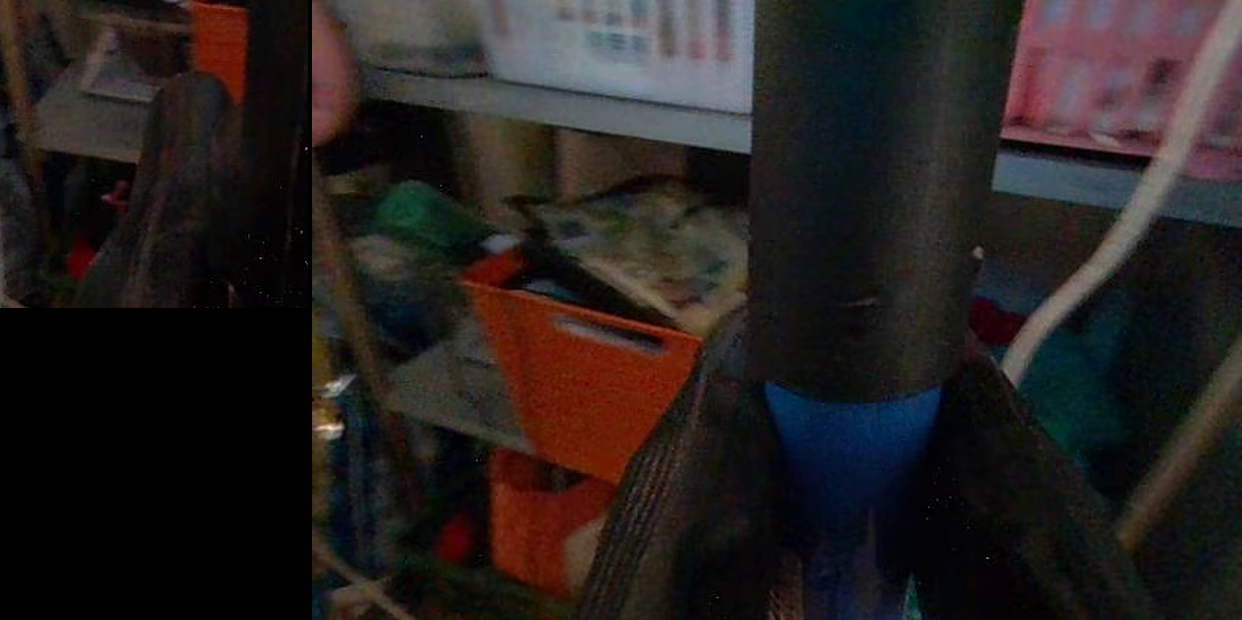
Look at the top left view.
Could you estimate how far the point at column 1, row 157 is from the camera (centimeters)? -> Approximately 73.4 cm.
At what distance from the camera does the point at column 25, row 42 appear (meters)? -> That's 0.579 m.
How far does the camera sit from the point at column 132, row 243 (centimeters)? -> Maybe 6.2 cm.
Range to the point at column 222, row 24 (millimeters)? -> Roughly 462 mm.
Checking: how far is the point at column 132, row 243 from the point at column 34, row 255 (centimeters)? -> ~78.0 cm
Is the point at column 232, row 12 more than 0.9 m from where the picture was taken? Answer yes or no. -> no
